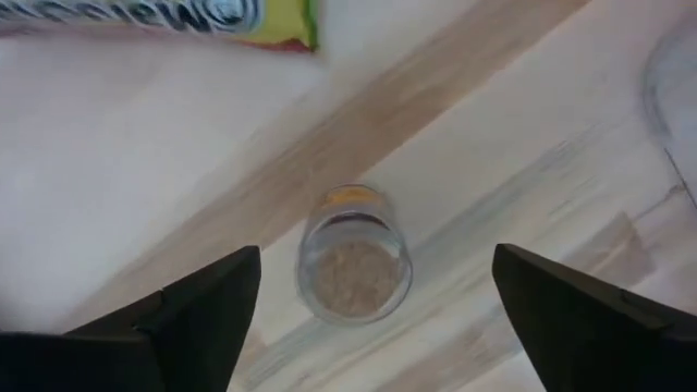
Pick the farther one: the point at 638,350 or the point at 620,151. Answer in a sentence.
I'd go with the point at 620,151.

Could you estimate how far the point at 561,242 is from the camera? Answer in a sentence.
The point at 561,242 sits about 6.8 inches away.

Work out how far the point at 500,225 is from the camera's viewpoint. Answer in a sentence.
The point at 500,225 sits about 6.7 inches away.

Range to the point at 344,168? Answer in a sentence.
I'd estimate 6.3 inches.

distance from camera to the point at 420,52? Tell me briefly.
Roughly 5.8 inches.

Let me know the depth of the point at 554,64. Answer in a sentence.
Its depth is about 5.8 inches.

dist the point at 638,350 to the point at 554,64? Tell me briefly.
Around 5.0 inches.

